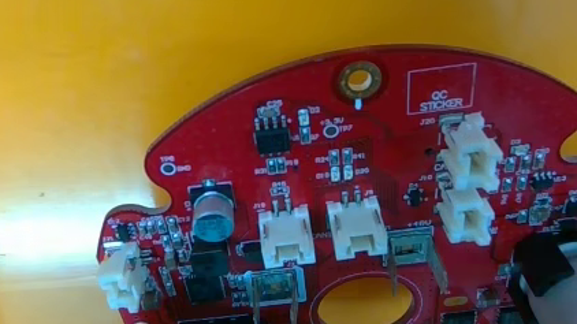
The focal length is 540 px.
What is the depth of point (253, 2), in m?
0.097
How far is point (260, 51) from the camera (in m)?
0.101
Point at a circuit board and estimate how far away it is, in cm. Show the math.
Position in the image: (434, 174)
Opposite edges: (147, 174), (511, 254)
Span in pixels = √((511 - 147)² + (254 - 174)²) = 373 px
Physical span ≈ 7.5 cm
Depth = focal length × physical span / span in pixels = 540 × 7.5 / 373 = 10.9 cm
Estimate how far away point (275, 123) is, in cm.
9.6
